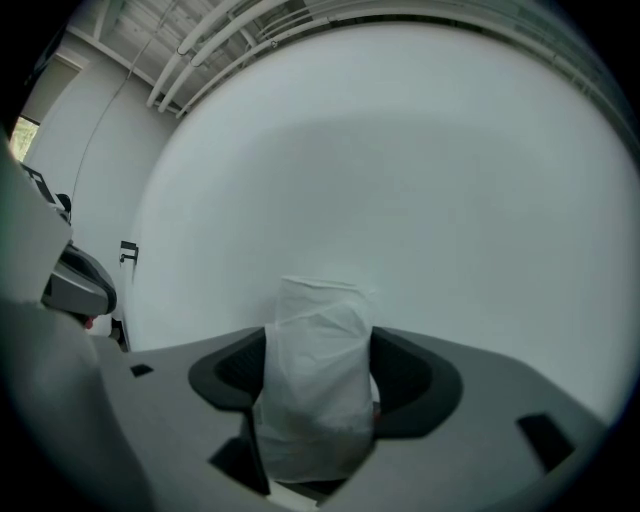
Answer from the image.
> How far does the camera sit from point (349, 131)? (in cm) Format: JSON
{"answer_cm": 15.2}
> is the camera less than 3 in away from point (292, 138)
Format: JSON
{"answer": false}
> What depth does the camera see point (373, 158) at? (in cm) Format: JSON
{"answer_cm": 13.6}
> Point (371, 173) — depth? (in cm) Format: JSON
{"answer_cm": 13.4}
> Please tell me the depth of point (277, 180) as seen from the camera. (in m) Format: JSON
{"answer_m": 0.175}
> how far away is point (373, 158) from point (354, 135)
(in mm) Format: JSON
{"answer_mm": 45}
